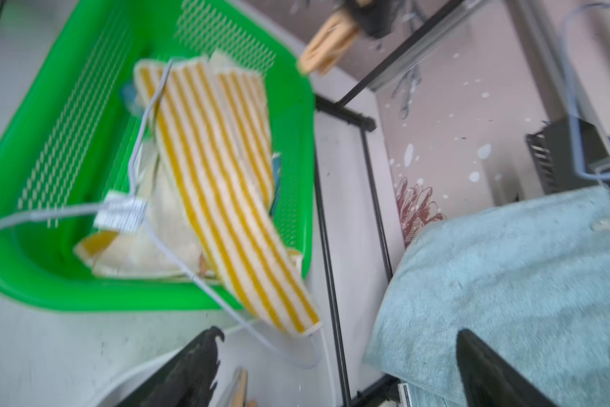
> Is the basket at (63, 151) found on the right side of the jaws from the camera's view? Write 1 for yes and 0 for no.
0
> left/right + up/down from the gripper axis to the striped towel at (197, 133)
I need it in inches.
6.7 in left and 1.2 in up
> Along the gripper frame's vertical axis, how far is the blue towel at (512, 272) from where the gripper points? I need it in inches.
5.5 in down
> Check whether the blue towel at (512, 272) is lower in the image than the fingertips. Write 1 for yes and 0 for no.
0
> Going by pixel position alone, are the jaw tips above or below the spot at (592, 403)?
above
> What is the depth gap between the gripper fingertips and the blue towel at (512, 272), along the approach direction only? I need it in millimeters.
about 201 mm
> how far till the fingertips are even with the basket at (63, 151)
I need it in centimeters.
about 14.5 cm
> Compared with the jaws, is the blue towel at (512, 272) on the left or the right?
right
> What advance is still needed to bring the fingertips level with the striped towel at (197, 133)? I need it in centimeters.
about 22.9 cm
